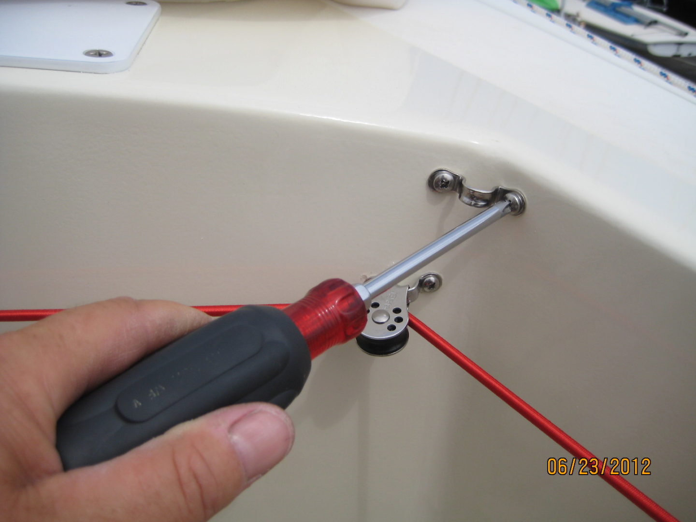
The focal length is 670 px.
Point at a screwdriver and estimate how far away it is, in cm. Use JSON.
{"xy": [237, 359], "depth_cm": 23.7}
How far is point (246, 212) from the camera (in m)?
0.334
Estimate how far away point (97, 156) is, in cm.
32.0
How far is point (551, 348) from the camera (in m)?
0.330
